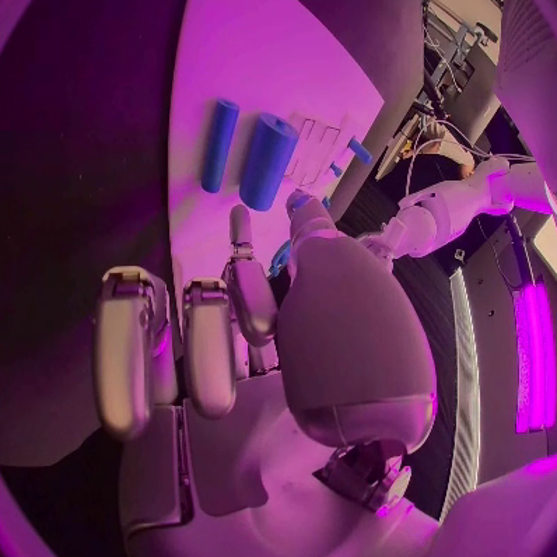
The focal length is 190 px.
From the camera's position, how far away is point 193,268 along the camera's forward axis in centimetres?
19.0

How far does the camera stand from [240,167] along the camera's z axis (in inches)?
5.65

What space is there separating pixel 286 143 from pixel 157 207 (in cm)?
9.6

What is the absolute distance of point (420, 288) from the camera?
176.8 centimetres

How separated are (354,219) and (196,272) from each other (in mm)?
1721

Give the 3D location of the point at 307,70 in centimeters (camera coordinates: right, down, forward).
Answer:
(2.3, -13.3, 11.3)

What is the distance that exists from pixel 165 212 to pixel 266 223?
15.4cm

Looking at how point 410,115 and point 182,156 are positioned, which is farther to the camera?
point 410,115

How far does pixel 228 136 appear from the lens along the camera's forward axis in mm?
95

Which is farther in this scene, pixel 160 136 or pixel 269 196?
pixel 269 196

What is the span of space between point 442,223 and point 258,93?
0.430 meters

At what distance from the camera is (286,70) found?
102 millimetres

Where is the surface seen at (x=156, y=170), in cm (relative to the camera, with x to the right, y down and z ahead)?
(-7.5, -5.2, 9.2)

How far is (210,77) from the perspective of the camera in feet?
0.244

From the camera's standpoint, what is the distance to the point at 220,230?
0.183 metres

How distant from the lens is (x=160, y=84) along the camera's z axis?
0.061m

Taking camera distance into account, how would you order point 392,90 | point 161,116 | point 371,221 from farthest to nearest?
1. point 371,221
2. point 392,90
3. point 161,116
